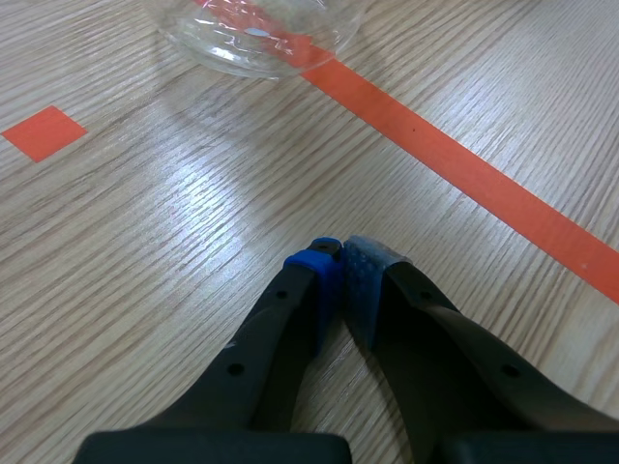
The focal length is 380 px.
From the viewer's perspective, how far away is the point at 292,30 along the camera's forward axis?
0.17 m

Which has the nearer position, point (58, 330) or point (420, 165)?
point (58, 330)

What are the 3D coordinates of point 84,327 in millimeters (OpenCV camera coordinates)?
(-63, 24, 104)

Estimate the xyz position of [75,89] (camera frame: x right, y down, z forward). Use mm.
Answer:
(-90, -57, 142)

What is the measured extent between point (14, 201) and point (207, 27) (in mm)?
99

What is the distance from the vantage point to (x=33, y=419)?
9.3 cm

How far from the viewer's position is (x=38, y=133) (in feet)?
0.45

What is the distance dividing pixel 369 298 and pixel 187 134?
90 mm

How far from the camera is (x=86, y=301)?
107 mm

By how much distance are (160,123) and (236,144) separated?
30mm

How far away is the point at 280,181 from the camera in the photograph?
13.2 centimetres

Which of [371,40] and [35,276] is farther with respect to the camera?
[371,40]

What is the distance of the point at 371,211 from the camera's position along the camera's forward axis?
0.423ft

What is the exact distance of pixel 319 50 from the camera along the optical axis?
0.540 feet

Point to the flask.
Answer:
(256,33)

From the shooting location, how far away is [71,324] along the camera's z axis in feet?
0.34

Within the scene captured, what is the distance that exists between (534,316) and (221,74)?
145 mm

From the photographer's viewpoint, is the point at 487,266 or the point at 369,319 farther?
the point at 487,266
